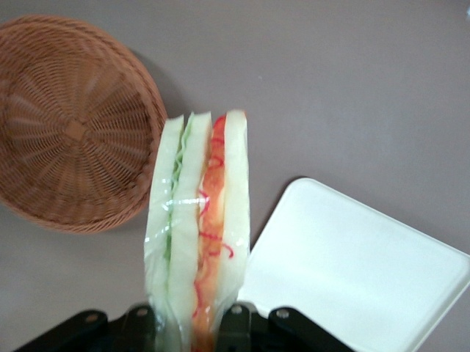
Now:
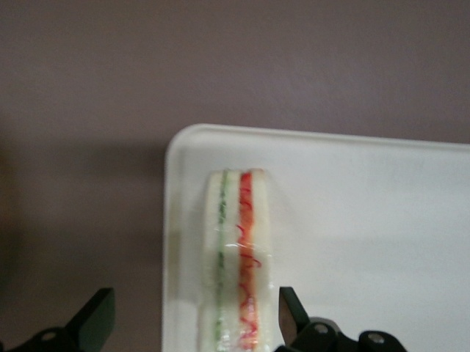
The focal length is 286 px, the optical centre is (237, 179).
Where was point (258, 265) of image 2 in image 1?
moved
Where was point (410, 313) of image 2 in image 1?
[369, 310]
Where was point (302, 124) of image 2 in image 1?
[361, 196]
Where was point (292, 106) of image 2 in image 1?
[360, 186]
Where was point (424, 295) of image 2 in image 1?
[380, 303]
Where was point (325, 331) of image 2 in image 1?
on the gripper
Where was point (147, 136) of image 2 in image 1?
[280, 171]
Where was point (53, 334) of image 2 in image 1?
on the gripper
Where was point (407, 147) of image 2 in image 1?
[406, 227]
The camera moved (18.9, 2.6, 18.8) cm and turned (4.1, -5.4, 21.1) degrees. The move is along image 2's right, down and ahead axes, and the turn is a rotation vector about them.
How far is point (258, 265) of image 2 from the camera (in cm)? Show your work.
Same point in image 1: it moved, so can't triangulate
Depth ≈ 21.3 cm
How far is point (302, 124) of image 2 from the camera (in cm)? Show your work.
Same point in image 1: (361, 196)
Lens distortion: small
Without the rotation = (361, 196) rotated by (-4.1, 5.4, -21.1) degrees = (396, 164)
Disparity in x = 396 - 302 = 94 px
Pixels from centre = 396 - 237 = 159 px
Depth = (focal length · move right - pixels from centre · move ahead) / disparity = (286 · 18.9 - 159 · 18.8) / 94 = (5405.4 - 2989.2) / 94 = 2416.2 / 94 = 25.7 cm
